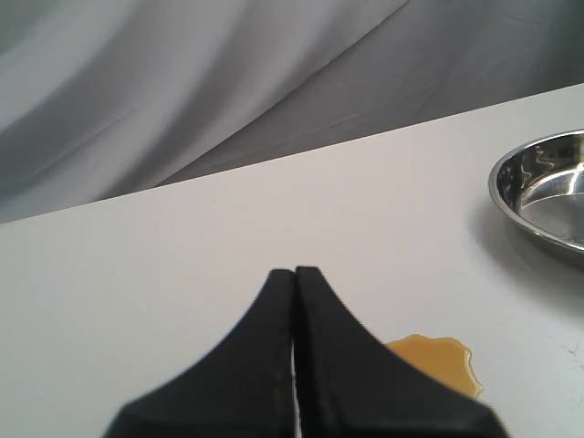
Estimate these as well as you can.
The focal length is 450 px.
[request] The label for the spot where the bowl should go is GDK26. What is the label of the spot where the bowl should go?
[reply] It is GDK26.
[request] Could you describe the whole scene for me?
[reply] A white table stands in front of a grey, draped curtain. A shiny metal bowl sits at the right edge, partly out of view, and a flat orange-tan item lies near the bottom. Dark gripper fingers reach in from the bottom and hide part of that item.
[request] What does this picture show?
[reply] It shows a dark gripper over a white table with a shiny metal bowl and a flat orange-tan item, with a grey curtain behind.
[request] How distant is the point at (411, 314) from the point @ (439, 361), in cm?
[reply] About 4.9 centimetres
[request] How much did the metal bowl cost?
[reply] I can't tell the bowl's price from the photo.
